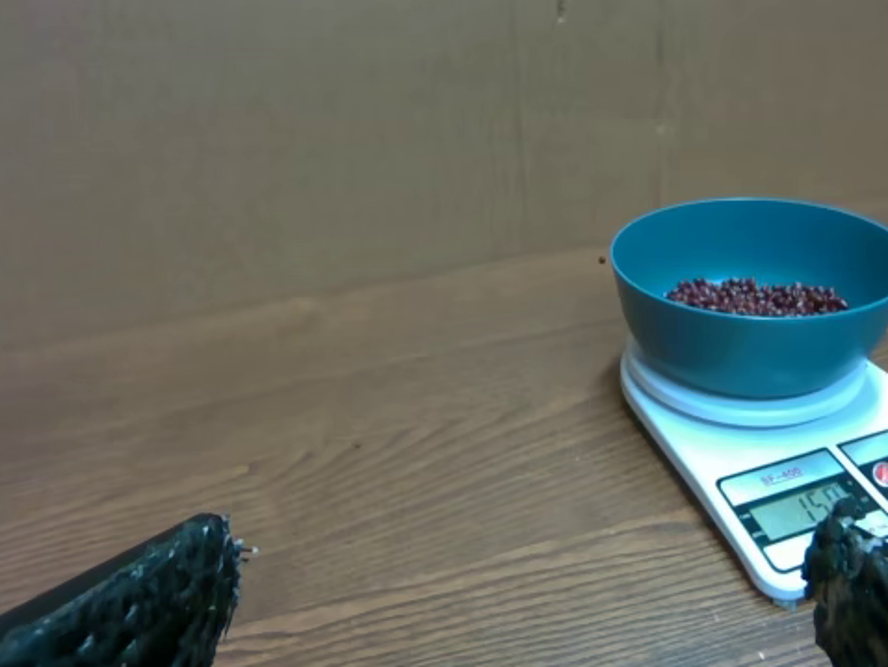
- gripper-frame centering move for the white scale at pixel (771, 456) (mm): right 125; down 123
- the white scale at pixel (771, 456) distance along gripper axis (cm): 18
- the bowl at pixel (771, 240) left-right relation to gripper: right
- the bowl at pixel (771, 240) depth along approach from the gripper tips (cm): 33
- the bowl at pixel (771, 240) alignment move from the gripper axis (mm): right 164; down 51
